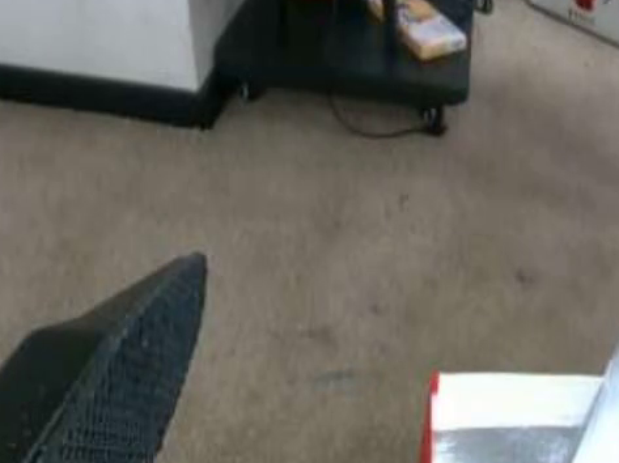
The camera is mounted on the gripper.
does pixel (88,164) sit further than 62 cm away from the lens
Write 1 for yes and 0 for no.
1
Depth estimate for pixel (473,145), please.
106.0 cm
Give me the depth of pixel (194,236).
90.4 cm
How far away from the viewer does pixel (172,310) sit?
10.5 cm
